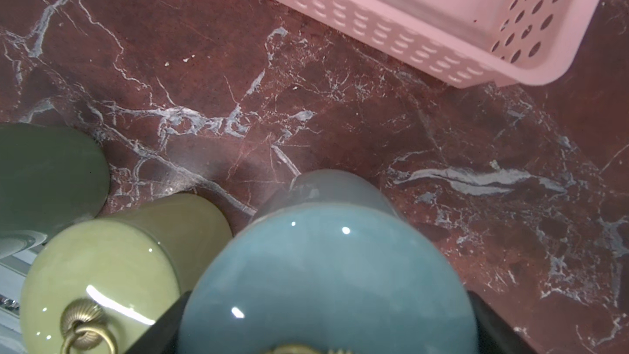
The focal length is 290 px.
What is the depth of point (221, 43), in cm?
23.1
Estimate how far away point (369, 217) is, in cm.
7.4
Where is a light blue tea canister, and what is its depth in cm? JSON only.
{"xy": [330, 312], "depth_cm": 6.8}
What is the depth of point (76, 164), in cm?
20.7
